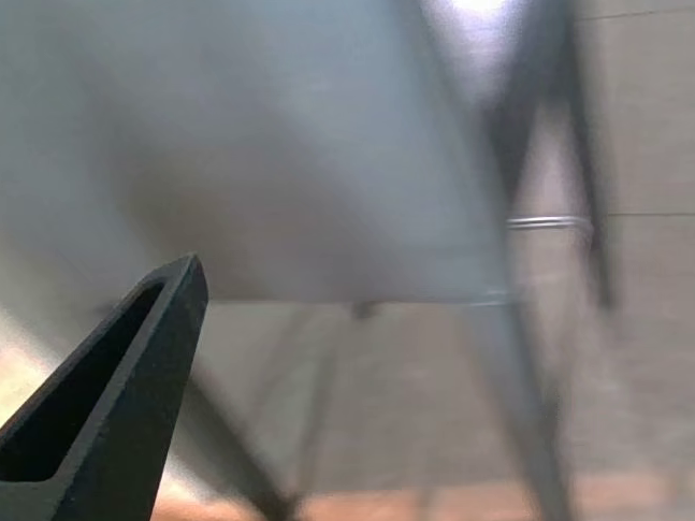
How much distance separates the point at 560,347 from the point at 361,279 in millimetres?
649

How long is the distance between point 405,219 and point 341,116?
0.07 m

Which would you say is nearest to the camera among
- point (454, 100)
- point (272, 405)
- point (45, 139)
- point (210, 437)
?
point (454, 100)

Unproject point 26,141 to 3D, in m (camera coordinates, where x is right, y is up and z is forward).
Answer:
(-0.178, 0.066, 0.408)

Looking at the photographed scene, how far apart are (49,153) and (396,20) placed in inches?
8.83

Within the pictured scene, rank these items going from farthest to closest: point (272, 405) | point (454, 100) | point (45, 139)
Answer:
point (272, 405)
point (45, 139)
point (454, 100)

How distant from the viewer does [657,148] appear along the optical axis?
118.5cm

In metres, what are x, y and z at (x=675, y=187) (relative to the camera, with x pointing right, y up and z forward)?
(0.543, 0.121, 1.114)

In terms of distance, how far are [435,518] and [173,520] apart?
401mm

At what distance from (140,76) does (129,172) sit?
0.234ft

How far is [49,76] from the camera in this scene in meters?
0.36

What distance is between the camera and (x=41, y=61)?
35.9 cm

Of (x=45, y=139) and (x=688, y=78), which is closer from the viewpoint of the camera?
(x=45, y=139)

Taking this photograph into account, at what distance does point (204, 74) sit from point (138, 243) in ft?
0.51

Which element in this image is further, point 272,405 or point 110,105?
point 272,405

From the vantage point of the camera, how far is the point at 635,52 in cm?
138.9

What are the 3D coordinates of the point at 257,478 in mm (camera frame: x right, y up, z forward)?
(-96, -238, 756)

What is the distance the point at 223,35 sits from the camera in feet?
1.04

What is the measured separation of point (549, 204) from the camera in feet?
3.89

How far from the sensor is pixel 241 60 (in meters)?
0.33

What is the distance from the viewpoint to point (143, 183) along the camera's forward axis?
409 millimetres

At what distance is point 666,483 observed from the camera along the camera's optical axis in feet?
2.63
